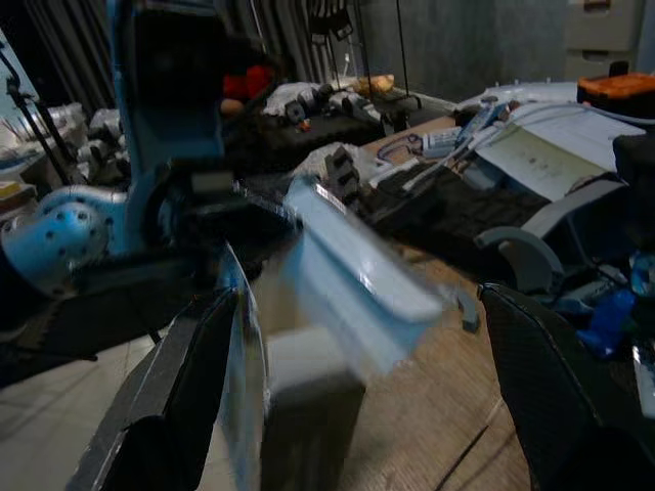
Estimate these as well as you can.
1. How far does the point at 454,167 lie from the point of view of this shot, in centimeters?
45.3
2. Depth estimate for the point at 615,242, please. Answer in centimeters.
26.7
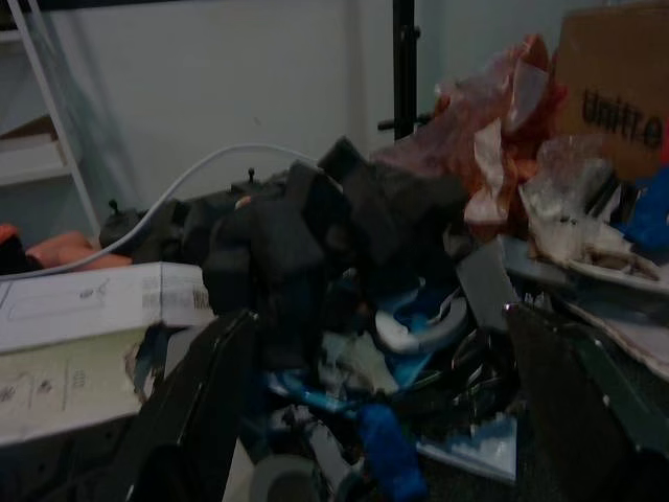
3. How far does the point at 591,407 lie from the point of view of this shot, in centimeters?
7.2
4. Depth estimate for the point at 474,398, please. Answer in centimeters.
18.9
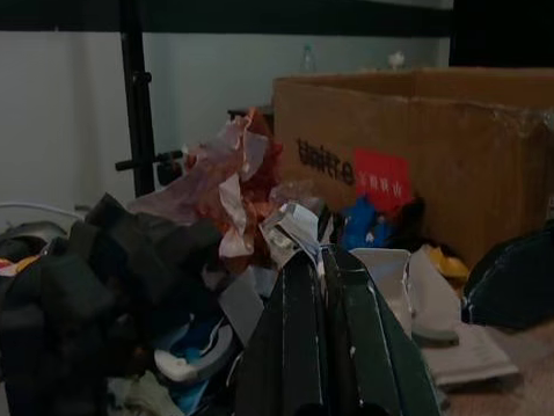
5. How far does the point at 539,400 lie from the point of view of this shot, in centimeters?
28.6
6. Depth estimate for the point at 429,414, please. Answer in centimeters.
6.7
